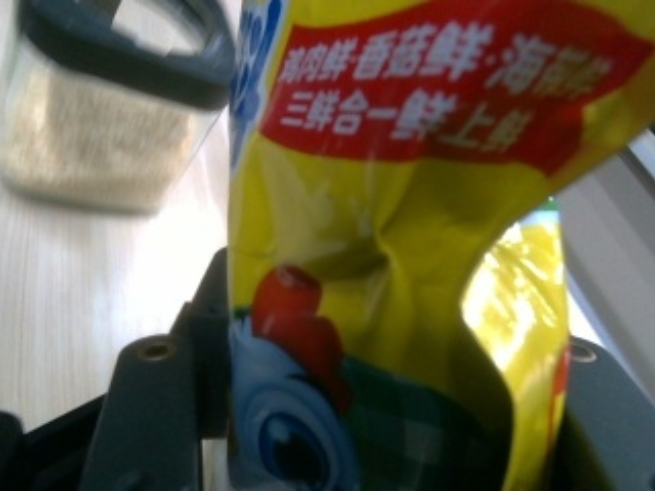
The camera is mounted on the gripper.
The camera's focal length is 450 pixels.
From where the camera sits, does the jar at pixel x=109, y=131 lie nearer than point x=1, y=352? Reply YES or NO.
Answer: NO
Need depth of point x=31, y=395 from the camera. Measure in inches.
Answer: 5.4
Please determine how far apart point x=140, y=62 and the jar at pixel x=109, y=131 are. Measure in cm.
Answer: 4.3
